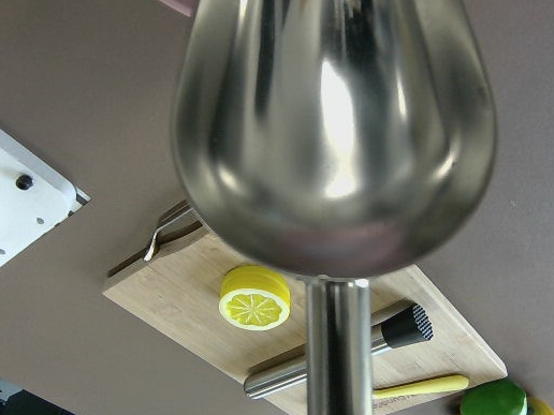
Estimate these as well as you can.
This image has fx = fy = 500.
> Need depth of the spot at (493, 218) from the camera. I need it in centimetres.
38.0 centimetres
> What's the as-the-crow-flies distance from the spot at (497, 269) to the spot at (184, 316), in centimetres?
28.1 centimetres
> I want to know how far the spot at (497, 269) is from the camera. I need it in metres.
0.416 metres
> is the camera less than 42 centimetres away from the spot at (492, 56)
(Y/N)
Y
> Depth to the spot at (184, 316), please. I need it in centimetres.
46.2 centimetres
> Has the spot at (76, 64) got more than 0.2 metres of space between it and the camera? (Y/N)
Y
